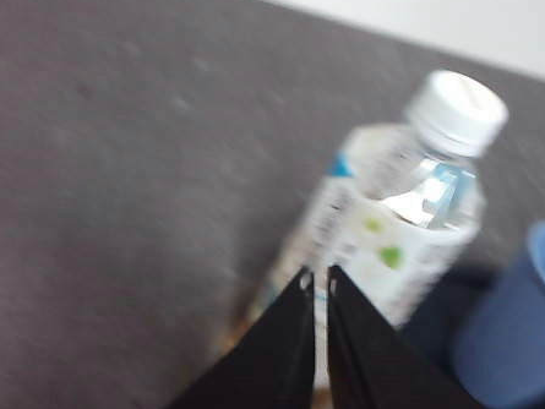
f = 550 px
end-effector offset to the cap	Right: 1.8 in; up: 0.6 in; forward: 3.2 in
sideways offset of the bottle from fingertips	Right: 1.0 in
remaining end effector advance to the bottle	3.0 in
